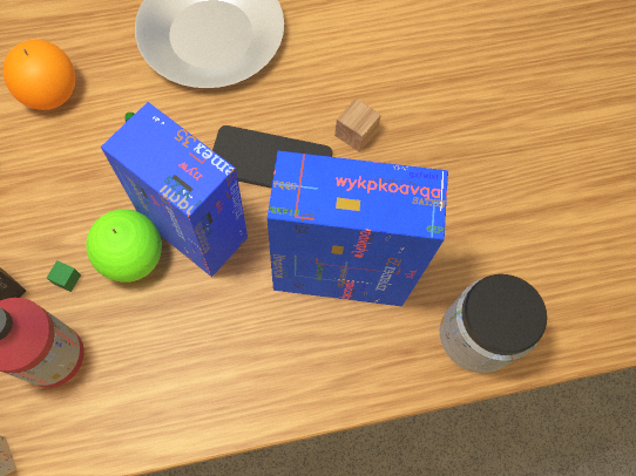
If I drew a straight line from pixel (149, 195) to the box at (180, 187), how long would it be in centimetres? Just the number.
4.7
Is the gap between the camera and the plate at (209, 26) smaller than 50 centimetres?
No
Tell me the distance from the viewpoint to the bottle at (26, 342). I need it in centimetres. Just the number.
54.1
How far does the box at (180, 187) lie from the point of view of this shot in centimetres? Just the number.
54.9
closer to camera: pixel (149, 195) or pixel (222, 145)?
pixel (149, 195)
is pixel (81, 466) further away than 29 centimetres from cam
Yes
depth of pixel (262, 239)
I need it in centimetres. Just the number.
71.4
